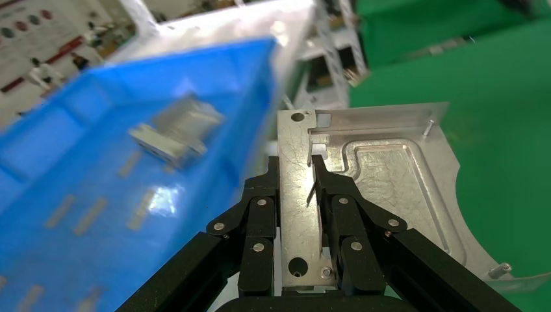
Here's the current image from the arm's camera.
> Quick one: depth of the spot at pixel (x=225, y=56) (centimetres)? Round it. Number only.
41
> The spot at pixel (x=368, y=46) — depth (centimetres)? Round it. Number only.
136
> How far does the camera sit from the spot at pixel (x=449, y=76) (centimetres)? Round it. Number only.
66
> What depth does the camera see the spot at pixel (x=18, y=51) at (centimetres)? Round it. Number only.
256
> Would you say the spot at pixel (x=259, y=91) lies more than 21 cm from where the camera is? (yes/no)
Yes.
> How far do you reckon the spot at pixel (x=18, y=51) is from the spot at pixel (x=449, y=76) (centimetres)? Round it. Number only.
345
